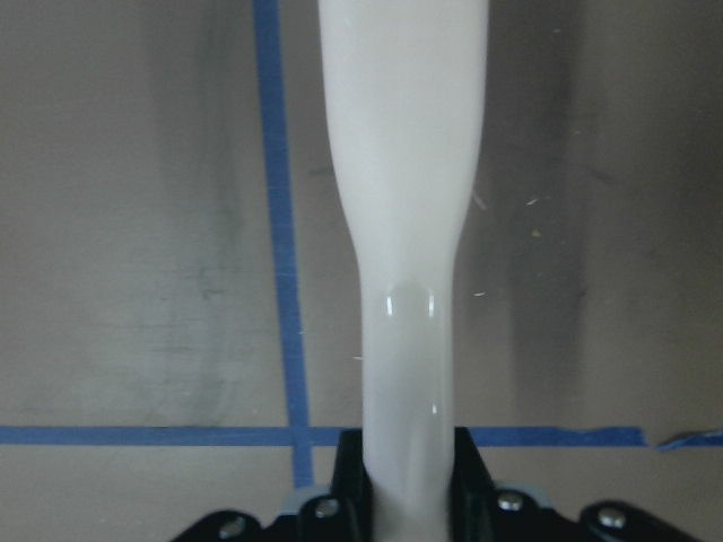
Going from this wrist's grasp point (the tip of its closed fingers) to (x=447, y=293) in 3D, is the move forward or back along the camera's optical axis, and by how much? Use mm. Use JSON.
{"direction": "back", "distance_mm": 31}

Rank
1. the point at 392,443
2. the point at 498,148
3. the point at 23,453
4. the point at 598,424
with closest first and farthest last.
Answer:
the point at 392,443, the point at 498,148, the point at 598,424, the point at 23,453

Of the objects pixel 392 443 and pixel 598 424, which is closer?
pixel 392 443

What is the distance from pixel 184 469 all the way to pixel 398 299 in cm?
17.8

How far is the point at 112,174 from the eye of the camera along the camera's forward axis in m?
0.22

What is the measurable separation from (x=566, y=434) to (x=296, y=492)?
0.13m

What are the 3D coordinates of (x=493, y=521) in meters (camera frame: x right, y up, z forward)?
(0.027, -0.051, 0.107)

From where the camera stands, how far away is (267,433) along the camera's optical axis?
0.24 meters

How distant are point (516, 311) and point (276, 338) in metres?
0.10

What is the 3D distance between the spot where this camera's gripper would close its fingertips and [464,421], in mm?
82

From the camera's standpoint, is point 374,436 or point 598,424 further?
point 598,424

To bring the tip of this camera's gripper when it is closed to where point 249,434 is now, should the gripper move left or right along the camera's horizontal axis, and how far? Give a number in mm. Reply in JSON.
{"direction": "left", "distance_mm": 65}

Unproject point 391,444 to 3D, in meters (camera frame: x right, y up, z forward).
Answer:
(0.007, -0.041, 0.126)

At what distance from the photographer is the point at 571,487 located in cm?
23.9

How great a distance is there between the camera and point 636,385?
22.6 centimetres

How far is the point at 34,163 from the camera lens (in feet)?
0.72

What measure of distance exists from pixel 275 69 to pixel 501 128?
91 millimetres

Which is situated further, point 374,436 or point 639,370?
point 639,370

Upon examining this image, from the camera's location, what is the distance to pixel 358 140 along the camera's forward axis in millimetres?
123

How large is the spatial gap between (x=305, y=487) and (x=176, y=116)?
17.5 centimetres

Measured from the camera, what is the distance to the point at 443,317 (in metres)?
0.13

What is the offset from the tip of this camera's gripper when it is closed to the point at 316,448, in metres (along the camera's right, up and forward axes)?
(-0.034, -0.024, 0.082)

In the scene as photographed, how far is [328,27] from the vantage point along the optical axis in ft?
0.40

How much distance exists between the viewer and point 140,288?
22.9 centimetres

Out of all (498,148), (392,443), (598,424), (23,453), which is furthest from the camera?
(23,453)

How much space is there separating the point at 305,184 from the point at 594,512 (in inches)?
6.07

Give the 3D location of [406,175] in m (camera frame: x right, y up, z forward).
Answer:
(0.010, 0.023, 0.122)
